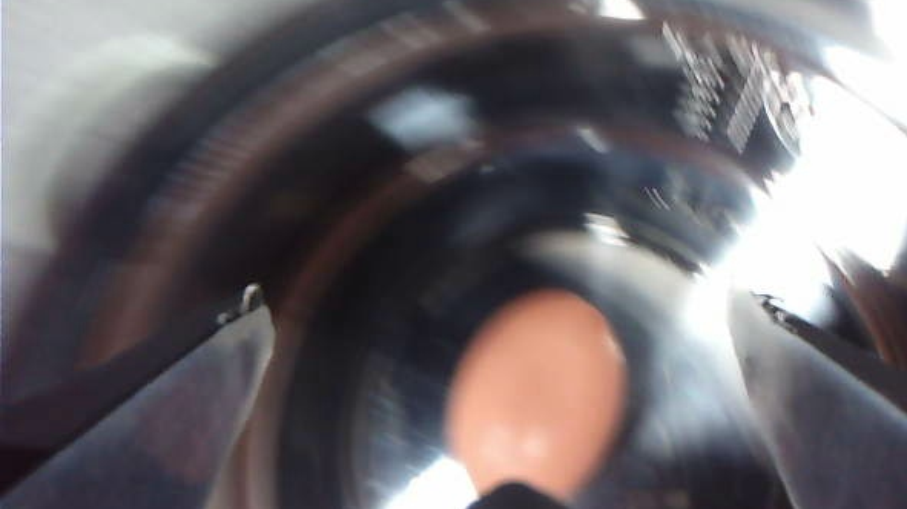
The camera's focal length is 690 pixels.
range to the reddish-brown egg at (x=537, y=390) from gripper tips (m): 0.05
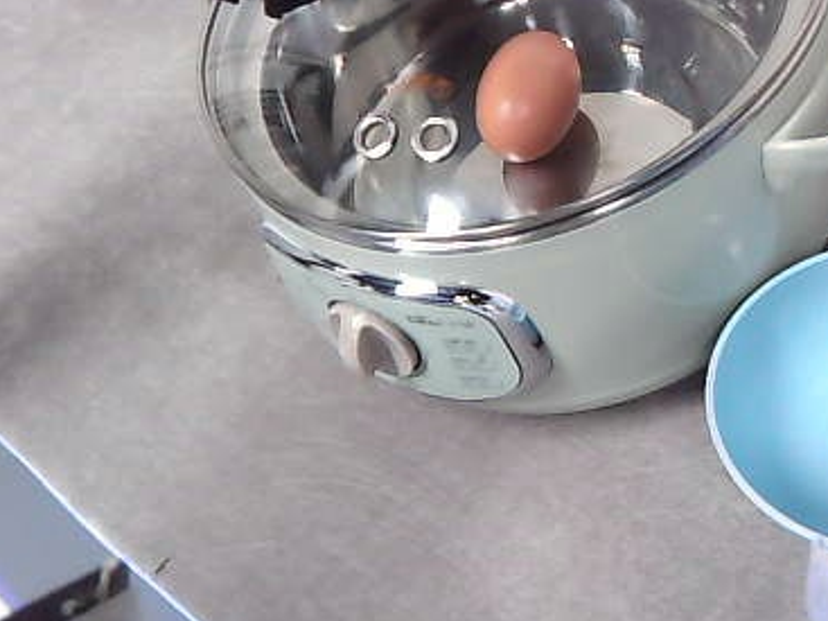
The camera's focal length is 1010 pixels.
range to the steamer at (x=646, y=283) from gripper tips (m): 0.23
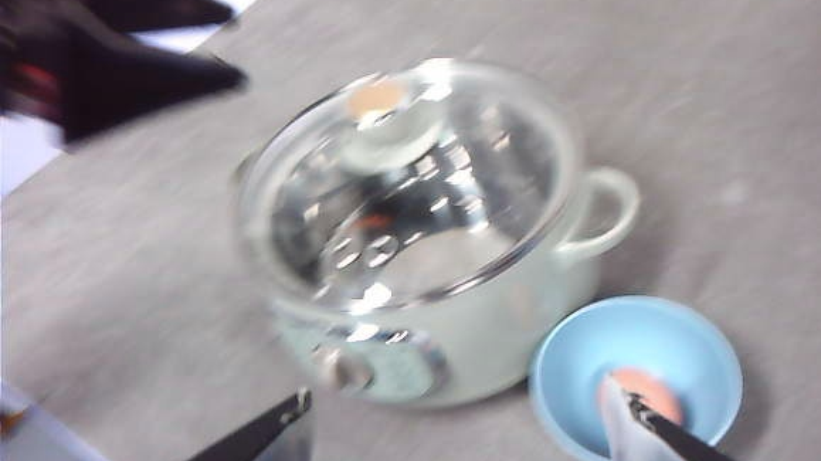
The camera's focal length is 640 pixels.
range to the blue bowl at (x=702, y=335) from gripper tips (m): 0.30
